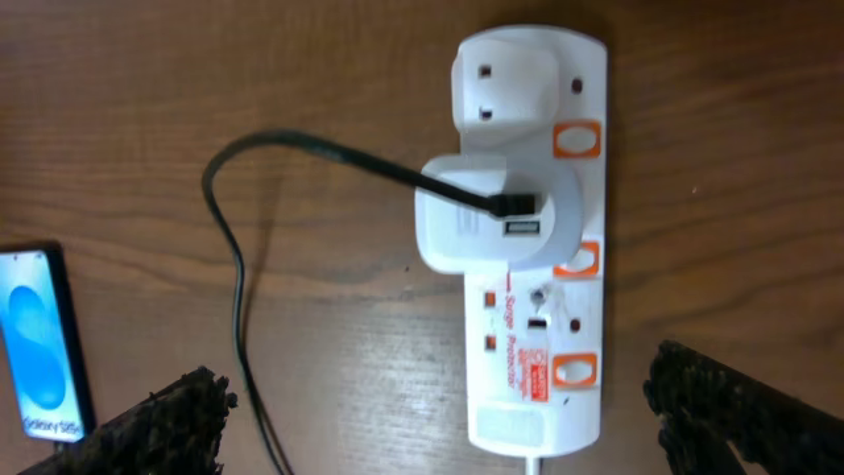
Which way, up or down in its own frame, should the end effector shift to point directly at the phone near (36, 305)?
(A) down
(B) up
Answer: A
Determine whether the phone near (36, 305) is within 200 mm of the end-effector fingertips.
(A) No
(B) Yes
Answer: A
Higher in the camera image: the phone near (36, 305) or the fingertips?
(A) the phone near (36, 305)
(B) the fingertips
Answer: A
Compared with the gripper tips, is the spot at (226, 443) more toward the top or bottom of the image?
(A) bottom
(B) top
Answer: A
